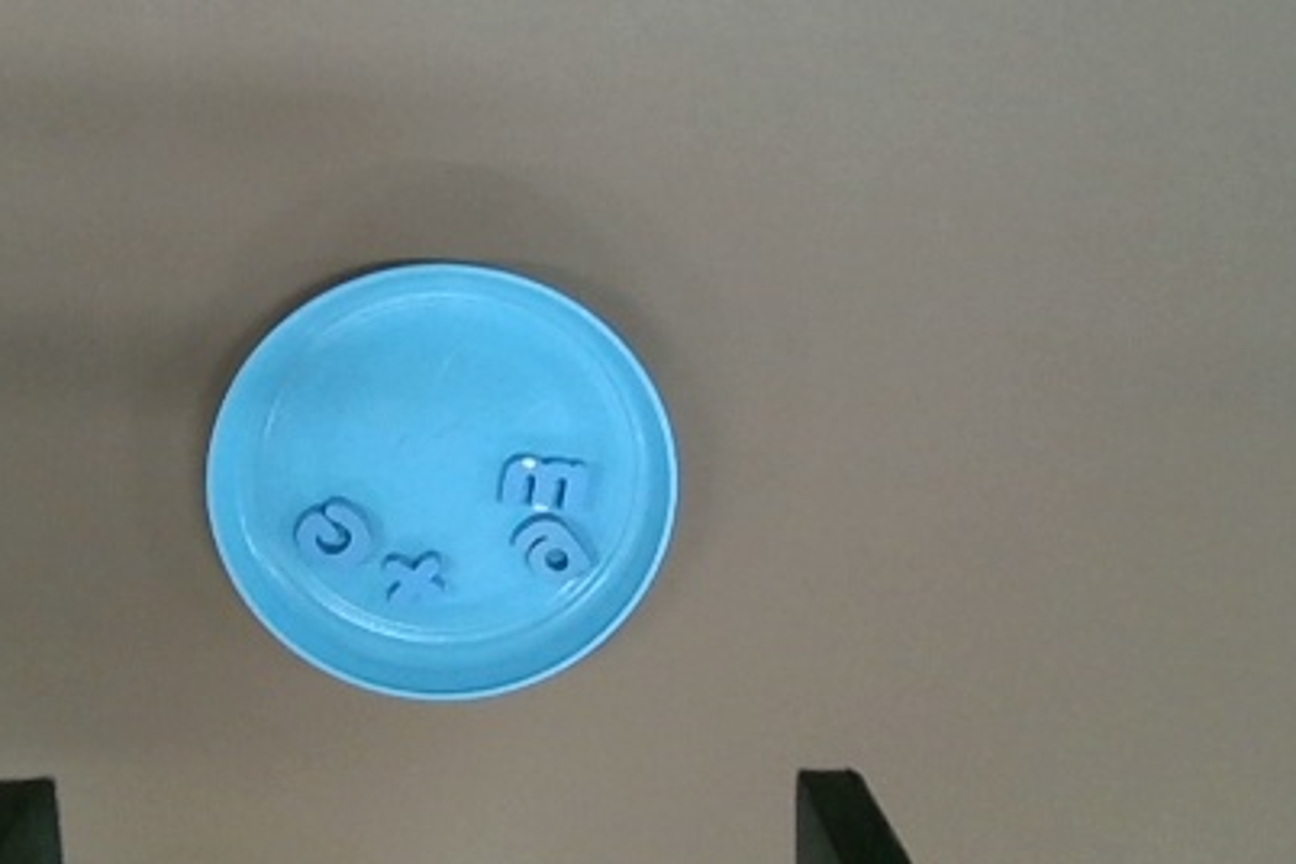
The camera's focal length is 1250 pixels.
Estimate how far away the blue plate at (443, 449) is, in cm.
52.6
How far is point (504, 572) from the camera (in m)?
0.56
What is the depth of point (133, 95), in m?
0.50
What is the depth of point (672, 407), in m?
0.54
